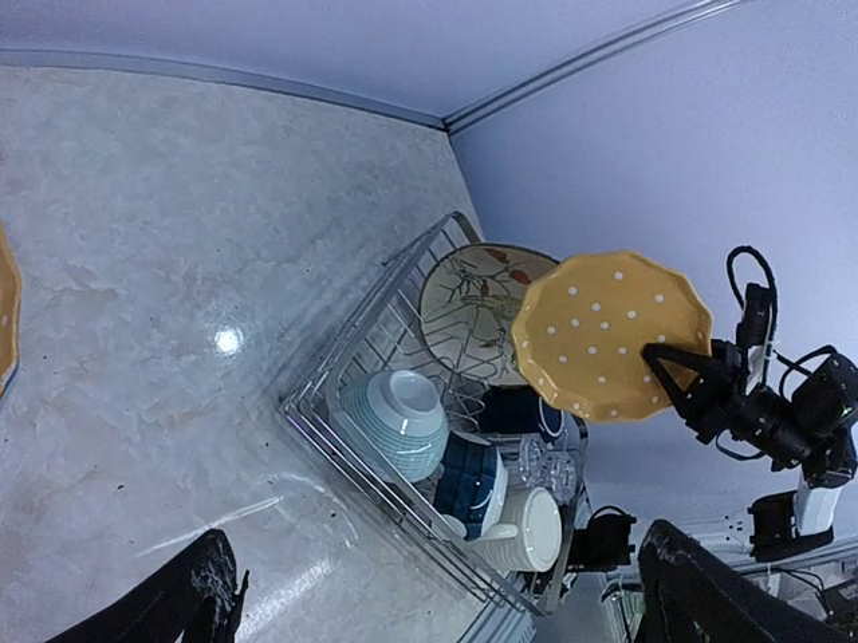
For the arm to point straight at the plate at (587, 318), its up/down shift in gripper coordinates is 9.7 centimetres down.
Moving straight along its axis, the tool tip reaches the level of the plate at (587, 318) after 32.2 centimetres.
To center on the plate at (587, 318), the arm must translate right.
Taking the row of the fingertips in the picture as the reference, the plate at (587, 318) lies above it.
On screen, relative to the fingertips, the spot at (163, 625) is lower.
